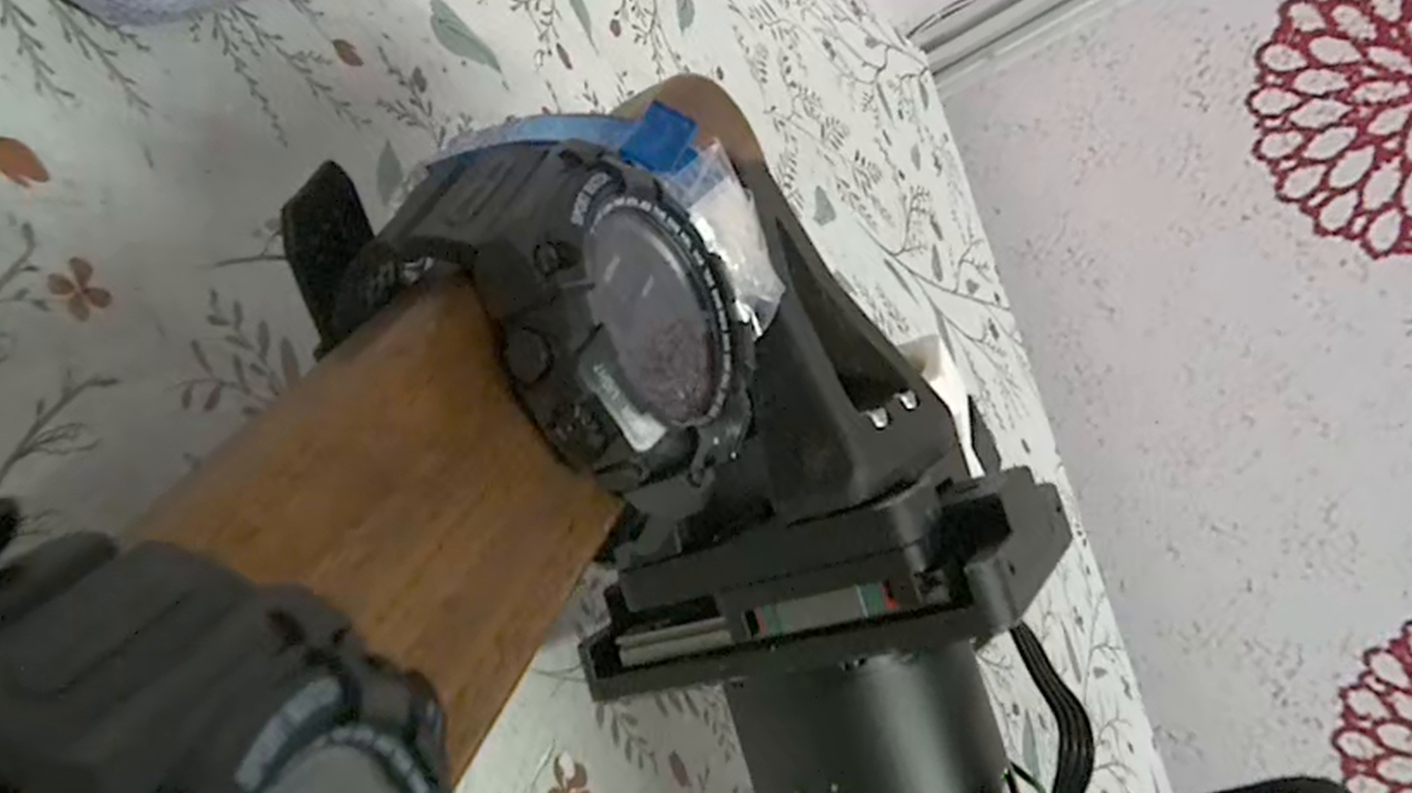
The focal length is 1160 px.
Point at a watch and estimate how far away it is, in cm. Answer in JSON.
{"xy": [556, 207], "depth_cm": 17.9}
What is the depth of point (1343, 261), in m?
0.75
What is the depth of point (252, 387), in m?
0.24
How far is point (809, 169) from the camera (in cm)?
54.5
